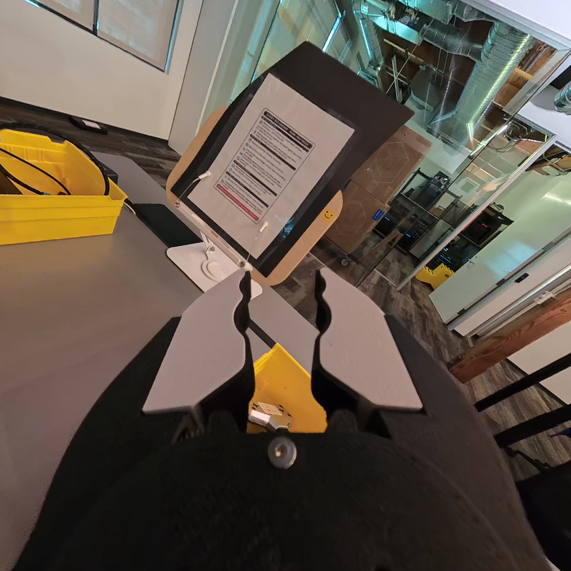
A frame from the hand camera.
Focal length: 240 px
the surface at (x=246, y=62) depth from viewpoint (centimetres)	346.1
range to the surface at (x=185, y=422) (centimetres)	6.0
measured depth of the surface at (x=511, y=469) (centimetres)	187.9
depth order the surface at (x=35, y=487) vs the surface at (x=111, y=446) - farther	surface at (x=35, y=487)
